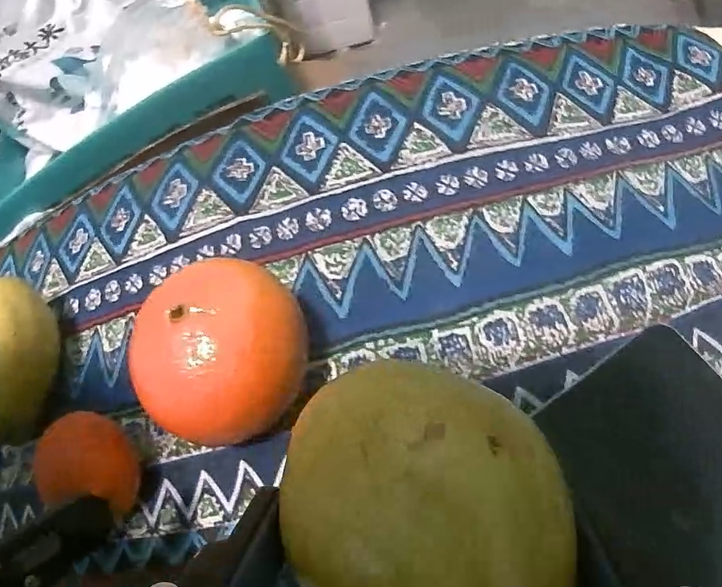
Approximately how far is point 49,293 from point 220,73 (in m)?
0.247

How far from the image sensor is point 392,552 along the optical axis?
0.073 meters

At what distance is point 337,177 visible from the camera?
0.745 ft

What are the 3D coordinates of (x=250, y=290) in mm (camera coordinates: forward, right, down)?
(159, -36, -2)

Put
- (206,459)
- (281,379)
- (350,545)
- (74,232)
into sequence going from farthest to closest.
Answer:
(74,232) → (206,459) → (281,379) → (350,545)

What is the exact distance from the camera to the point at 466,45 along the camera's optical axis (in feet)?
3.159

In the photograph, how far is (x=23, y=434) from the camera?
0.193 metres

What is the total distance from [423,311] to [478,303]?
0.069 ft

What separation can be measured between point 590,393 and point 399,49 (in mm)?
1034

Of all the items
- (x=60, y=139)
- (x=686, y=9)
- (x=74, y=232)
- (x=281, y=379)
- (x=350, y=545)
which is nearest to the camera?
(x=350, y=545)

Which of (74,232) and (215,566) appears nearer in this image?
(215,566)

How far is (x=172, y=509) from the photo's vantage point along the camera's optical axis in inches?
6.77

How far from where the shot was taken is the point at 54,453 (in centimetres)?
15.4

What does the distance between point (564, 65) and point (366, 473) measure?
0.759 feet

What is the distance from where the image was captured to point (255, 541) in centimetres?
8.8

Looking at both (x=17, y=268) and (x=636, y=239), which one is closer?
(x=636, y=239)

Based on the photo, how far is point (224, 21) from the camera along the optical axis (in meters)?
0.372

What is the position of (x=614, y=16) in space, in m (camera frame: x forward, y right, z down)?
(0.959, 0.580, -0.714)

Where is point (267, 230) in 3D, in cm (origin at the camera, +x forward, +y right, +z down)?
(22.4, -4.3, -2.9)

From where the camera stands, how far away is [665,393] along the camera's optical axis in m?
0.136

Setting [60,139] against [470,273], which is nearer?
[470,273]

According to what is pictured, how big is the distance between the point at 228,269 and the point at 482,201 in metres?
0.110
